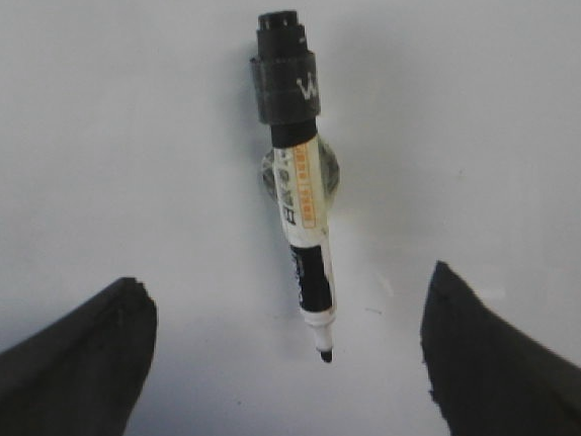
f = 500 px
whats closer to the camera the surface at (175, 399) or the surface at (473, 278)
The surface at (473, 278)
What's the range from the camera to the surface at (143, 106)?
19.1 centimeters
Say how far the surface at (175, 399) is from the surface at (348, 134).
16.0 centimeters
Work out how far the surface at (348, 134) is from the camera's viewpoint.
19.3 centimeters
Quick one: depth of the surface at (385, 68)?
18.2 centimeters
